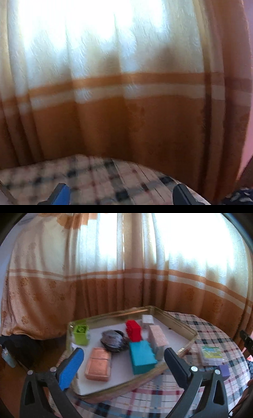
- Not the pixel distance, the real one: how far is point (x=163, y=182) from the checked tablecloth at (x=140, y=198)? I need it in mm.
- From point (x=163, y=182) to the checked tablecloth at (x=140, y=198) it is 53 millimetres.
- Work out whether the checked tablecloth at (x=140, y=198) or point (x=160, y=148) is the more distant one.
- As for the checked tablecloth at (x=140, y=198) and point (x=160, y=148), the farther away is point (x=160, y=148).
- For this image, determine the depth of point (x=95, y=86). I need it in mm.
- In this image, the depth of point (x=95, y=86) is roughly 451 millimetres.
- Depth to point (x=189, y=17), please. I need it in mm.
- Along the camera's viewing axis, point (x=189, y=17) is 371 millimetres out.
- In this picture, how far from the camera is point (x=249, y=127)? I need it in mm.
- The image puts point (x=249, y=127) at a depth of 340 millimetres.
